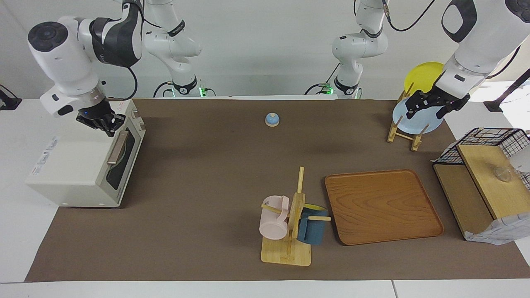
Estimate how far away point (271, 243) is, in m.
0.84
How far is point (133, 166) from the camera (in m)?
0.98
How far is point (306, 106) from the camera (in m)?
1.22
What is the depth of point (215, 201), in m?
0.93
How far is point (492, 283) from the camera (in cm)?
79.3
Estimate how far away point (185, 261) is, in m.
0.81
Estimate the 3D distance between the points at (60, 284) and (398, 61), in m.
2.17
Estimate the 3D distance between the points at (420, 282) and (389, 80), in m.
1.59
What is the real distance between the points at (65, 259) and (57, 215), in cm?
16.8
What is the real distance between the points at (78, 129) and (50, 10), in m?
1.10
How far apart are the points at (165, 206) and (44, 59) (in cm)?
57.5
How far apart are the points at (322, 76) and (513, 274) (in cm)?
151.1
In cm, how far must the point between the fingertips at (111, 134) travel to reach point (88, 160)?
10.6
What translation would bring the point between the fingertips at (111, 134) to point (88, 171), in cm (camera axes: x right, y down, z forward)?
-5.0, 11.4, -3.1
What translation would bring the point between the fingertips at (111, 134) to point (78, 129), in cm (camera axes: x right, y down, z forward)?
-14.8, -2.0, 6.3
